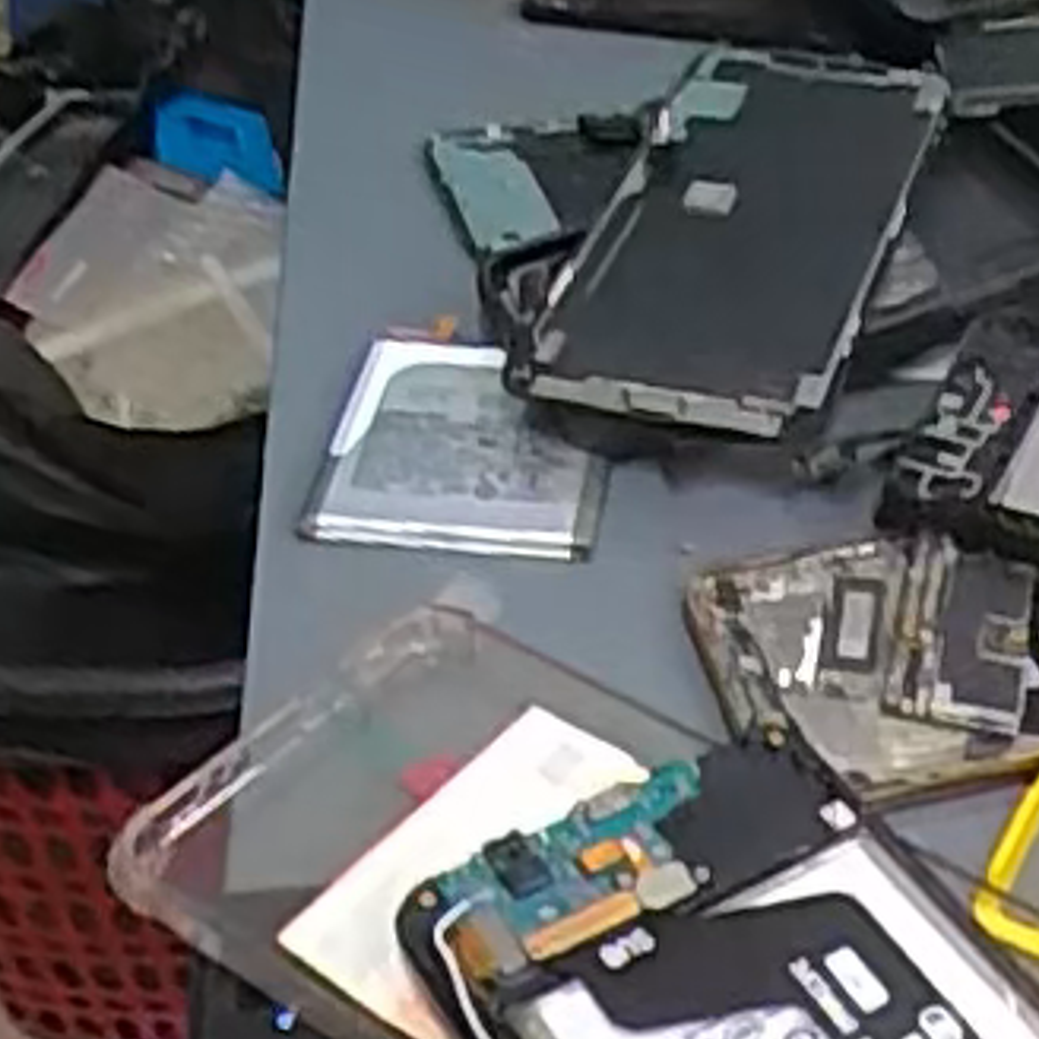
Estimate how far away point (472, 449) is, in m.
0.403
